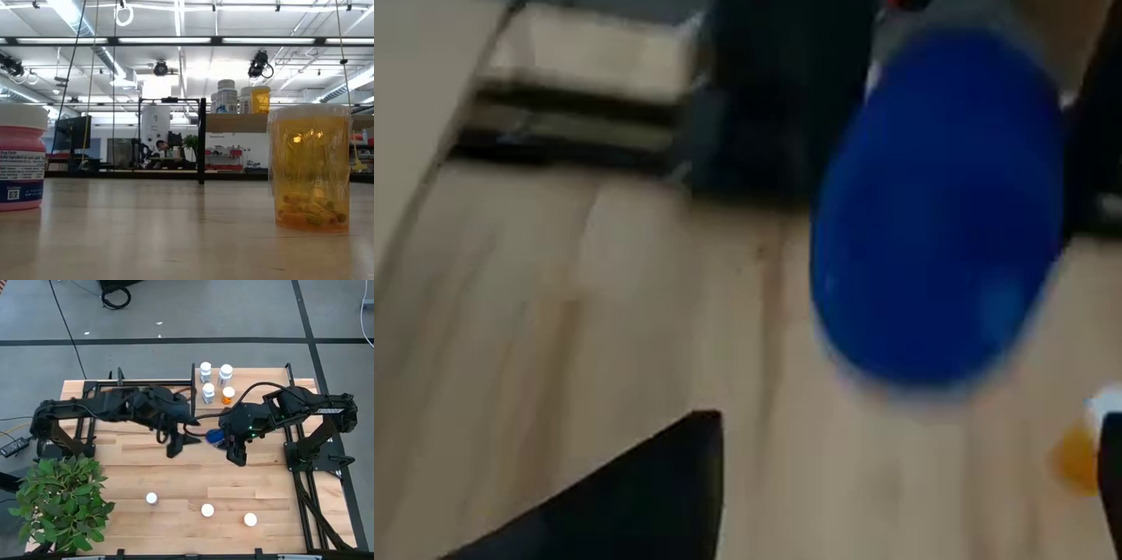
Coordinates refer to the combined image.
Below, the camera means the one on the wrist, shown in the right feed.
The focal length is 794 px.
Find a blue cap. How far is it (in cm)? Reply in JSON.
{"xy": [940, 202], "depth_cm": 13.1}
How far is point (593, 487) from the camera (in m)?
0.080
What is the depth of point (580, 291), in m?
0.550
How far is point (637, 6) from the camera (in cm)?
214.2
